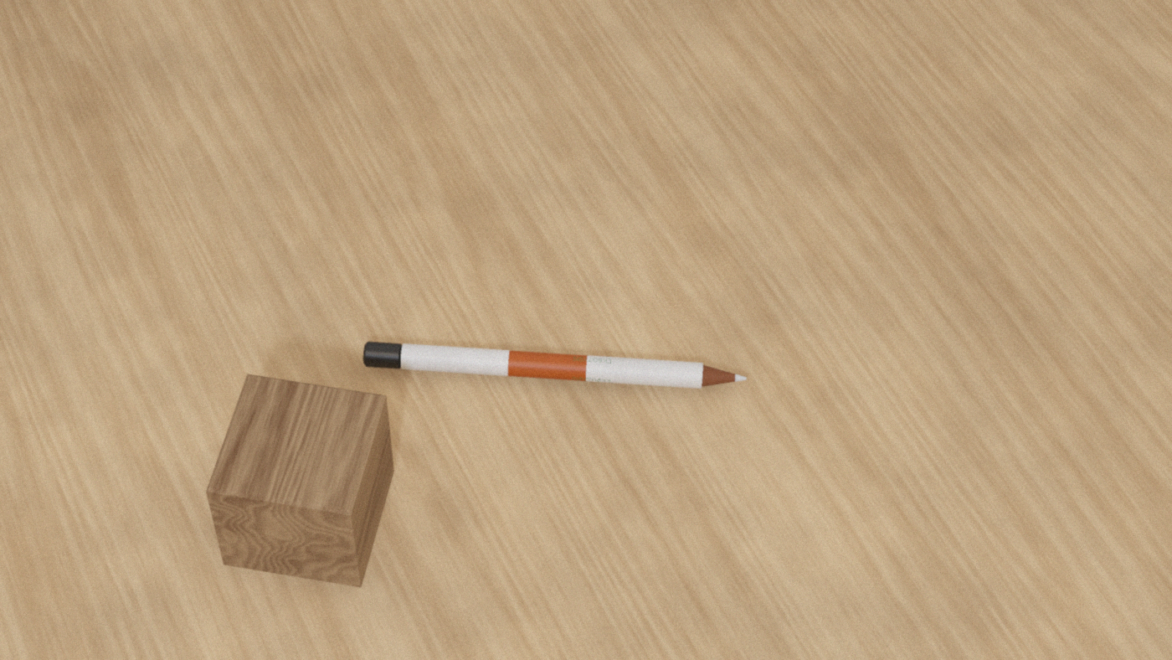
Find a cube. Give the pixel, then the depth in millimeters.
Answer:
(302, 480), 676 millimeters

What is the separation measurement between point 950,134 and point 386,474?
28.9 cm

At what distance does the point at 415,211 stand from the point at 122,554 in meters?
0.188

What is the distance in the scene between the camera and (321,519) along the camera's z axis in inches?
26.56

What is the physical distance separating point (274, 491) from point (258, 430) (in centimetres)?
2.6

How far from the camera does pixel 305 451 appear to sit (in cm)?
68.3

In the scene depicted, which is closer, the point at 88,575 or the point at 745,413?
the point at 88,575

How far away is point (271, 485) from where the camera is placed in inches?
26.54

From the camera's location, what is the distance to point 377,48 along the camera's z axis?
0.871 meters

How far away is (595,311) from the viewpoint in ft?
2.576

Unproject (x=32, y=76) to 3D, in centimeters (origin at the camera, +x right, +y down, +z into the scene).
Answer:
(-23.5, -10.8, 85.7)

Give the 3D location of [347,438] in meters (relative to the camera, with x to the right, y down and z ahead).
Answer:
(-0.081, 0.037, 0.686)

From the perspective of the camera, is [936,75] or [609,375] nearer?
[609,375]

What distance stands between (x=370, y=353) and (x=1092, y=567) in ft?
0.902

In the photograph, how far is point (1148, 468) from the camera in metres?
0.744

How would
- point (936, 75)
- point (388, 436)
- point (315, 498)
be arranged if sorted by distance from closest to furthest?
point (315, 498)
point (388, 436)
point (936, 75)

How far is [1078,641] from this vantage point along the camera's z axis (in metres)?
0.700

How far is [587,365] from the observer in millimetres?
757
